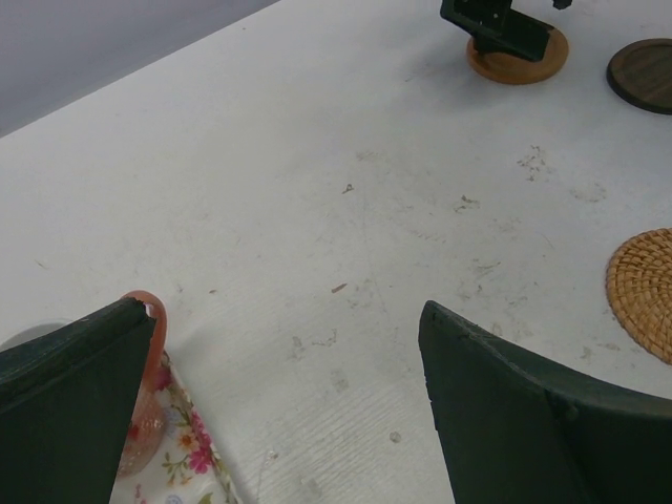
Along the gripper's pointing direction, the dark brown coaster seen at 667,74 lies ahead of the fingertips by 29.0 centimetres.
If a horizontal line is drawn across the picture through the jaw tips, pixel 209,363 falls below it.
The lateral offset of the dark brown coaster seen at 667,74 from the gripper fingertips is 32.2 centimetres to the right.
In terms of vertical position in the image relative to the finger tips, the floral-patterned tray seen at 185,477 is further down.
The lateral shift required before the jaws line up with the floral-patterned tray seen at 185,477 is 6.5 centimetres to the left.
